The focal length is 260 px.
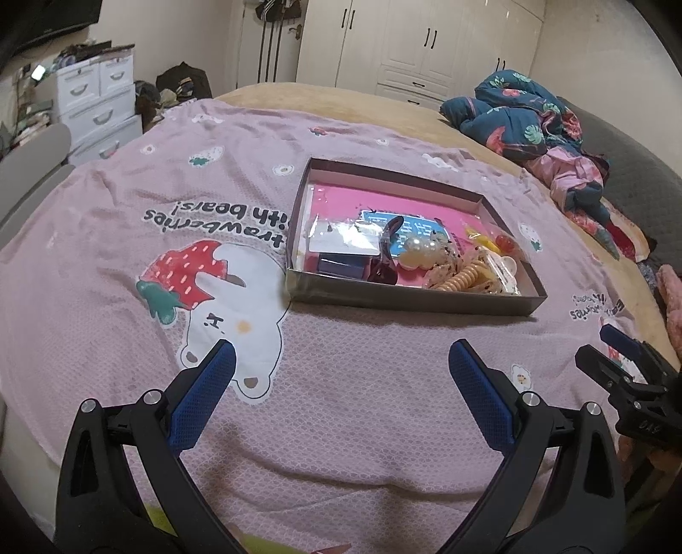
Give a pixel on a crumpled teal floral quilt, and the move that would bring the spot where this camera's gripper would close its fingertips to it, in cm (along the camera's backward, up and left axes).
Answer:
(520, 119), offset (-70.8, 72.8, -82.1)

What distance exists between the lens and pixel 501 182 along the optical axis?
0.58m

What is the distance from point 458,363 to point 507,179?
720mm

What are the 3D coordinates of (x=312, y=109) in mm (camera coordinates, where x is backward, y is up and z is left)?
(-774, 554, 97)

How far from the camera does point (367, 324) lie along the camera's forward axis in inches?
8.70

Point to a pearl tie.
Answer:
(416,252)

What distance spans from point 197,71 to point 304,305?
237.7 centimetres

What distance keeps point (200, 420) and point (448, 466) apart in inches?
6.70

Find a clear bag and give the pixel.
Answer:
(341, 237)

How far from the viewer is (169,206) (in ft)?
0.92

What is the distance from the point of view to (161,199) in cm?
28.3

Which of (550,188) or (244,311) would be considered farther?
(550,188)

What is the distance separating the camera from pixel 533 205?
1.751 ft

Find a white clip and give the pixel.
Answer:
[507, 264]

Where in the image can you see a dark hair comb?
(386, 252)

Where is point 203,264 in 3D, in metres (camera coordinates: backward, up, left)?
(-0.230, 0.007, 0.133)

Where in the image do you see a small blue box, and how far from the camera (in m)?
(341,266), 0.239 m

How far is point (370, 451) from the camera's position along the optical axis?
14.6cm

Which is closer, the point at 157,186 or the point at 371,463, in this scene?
the point at 371,463

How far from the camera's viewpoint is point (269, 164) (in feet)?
1.25

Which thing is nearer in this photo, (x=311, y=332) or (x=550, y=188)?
(x=311, y=332)

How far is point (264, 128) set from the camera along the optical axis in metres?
0.49

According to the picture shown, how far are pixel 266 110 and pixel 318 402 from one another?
692mm
